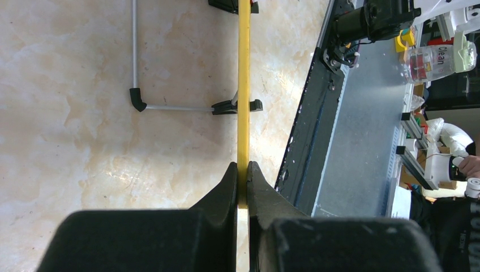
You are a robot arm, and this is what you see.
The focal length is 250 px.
Input: Does reaching the thin metal rod seen at <135, 86> mean moving the hand left or right?
Output: Left
Input: if the hand moves 2.3 inches straight ahead, does it still fall short of the thin metal rod seen at <135, 86>
Output: Yes
